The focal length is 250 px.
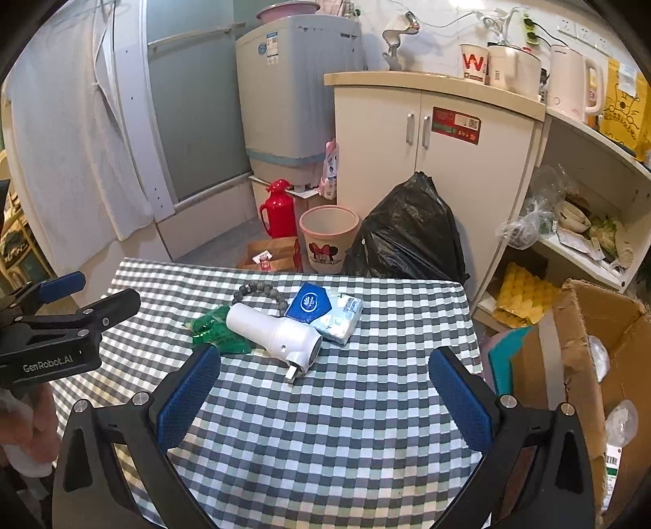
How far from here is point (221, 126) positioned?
1.048 m

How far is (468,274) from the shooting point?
0.732m

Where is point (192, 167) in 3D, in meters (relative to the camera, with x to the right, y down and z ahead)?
(-0.671, -0.536, 1.067)

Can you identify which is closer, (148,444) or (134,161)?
(148,444)

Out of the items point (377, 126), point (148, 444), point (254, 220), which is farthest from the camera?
point (254, 220)

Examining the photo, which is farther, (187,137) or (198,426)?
(187,137)

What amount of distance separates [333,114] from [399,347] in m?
0.972

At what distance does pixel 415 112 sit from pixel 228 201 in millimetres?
1075

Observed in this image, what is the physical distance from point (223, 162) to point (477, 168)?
1.181 metres

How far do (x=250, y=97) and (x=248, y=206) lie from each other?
65.7 cm

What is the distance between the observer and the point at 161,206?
1.030 metres

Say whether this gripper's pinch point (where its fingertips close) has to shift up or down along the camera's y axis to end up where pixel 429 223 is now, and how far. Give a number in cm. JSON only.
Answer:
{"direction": "up", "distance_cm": 17.5}

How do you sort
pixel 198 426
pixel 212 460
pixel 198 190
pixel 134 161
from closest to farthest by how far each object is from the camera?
pixel 212 460 < pixel 198 426 < pixel 134 161 < pixel 198 190

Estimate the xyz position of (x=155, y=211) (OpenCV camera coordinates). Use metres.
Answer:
(-0.837, -0.304, 1.012)

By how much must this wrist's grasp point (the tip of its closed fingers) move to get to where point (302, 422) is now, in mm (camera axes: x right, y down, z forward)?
(-22, 97, 67)

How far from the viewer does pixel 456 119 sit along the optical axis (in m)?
0.527

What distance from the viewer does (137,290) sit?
32.4cm

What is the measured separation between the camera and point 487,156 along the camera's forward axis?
0.523 m

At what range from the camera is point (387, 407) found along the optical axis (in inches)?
7.90

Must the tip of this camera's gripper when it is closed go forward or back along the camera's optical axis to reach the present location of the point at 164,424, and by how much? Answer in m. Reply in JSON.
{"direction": "back", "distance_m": 0.072}

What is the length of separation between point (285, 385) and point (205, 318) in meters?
0.116

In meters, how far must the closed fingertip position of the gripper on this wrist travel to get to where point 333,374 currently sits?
0.122

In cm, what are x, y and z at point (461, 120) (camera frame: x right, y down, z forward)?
(37.2, -41.6, 51.8)

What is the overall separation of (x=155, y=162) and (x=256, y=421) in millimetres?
1206

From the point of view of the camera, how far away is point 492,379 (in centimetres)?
25.6

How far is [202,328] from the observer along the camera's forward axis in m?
0.246

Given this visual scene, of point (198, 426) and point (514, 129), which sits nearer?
point (198, 426)
